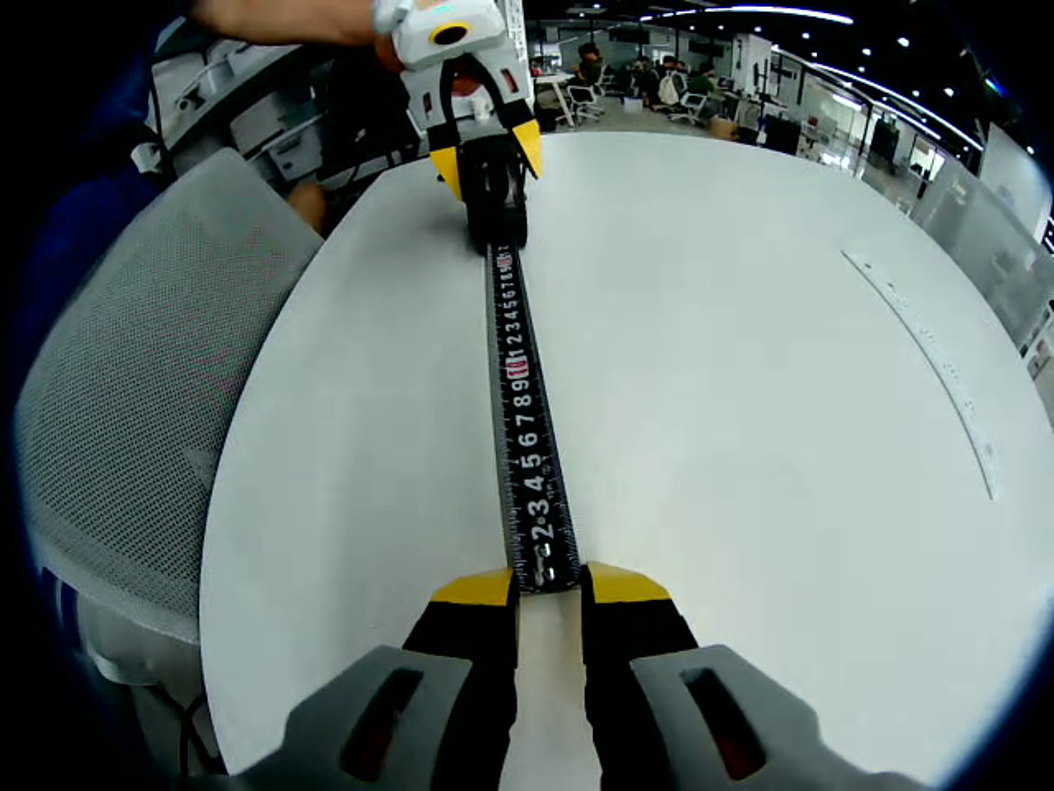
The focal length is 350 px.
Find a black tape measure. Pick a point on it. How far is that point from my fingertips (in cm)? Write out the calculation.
Where the fingertips would meet: pixel (550, 563), depth ≈ 12.5 cm
Black tape measure: pixel (539, 531), depth ≈ 11.9 cm
Ahead = object depth - fingertip depth = 11.9 - 12.5 = -0.6 cm
Right of the fingertips ≈ -0.4 cm
Down from the fingertips ≈ -1.6 cm
Total distance = sqrt(ahead^2 + right^2 + down^2) = sqrt((-0.6)^2 + (-0.4)^2 + (-1.6)^2) = 1.8 cm
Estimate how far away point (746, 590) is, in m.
0.11
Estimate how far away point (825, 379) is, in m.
0.16
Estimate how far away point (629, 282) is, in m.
0.22
